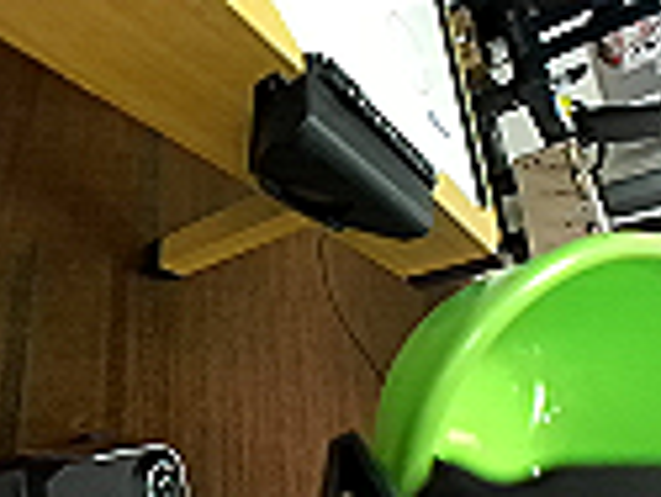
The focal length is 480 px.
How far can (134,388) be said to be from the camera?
1.032 metres

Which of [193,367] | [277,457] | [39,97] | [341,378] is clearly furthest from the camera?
[341,378]

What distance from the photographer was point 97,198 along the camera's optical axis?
107.8cm

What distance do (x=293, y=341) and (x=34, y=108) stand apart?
991 mm

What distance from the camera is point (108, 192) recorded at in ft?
3.626

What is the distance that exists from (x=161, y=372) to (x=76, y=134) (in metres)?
0.592

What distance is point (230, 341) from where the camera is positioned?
4.343 ft

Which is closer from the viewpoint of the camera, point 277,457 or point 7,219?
point 7,219

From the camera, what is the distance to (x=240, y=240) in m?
0.901

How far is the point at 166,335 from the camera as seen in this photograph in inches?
44.98

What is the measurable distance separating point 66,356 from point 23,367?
0.082 meters

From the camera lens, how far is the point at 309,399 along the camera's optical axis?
5.128ft

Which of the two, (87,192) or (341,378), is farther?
(341,378)

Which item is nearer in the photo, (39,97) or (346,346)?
(39,97)

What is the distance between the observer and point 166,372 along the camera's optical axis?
1.114 meters

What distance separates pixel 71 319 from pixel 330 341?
1000mm

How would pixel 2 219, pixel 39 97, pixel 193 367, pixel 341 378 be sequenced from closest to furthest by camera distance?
1. pixel 2 219
2. pixel 39 97
3. pixel 193 367
4. pixel 341 378

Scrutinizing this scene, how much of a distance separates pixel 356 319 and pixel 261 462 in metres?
0.795

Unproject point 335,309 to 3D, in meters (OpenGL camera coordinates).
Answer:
(0.017, -0.236, -1.864)

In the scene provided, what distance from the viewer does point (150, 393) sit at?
41.81 inches

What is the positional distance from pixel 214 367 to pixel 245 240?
19.72 inches

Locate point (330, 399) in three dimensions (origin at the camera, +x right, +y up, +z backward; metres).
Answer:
(-0.003, -0.524, -1.671)

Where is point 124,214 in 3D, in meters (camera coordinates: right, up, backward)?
(-0.501, 0.084, -1.128)
